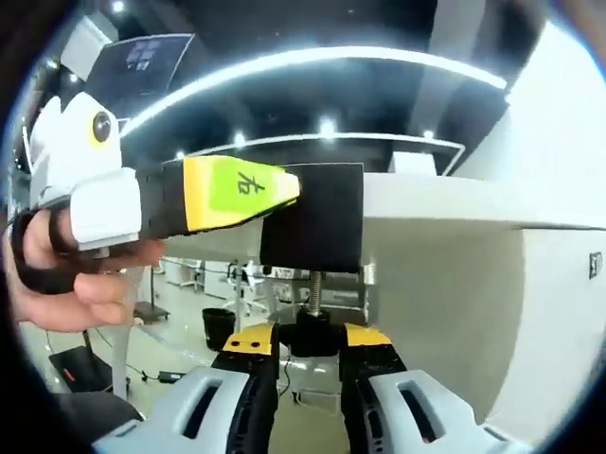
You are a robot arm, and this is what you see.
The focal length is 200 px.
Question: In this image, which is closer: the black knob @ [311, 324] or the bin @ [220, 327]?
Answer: the black knob

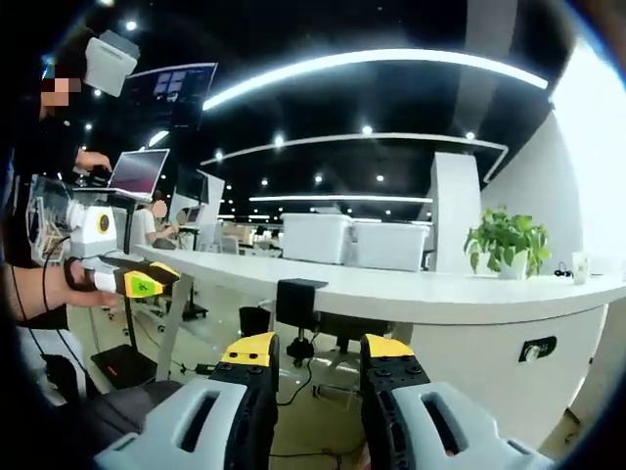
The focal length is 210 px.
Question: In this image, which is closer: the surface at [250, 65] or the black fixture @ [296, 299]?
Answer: the black fixture @ [296, 299]

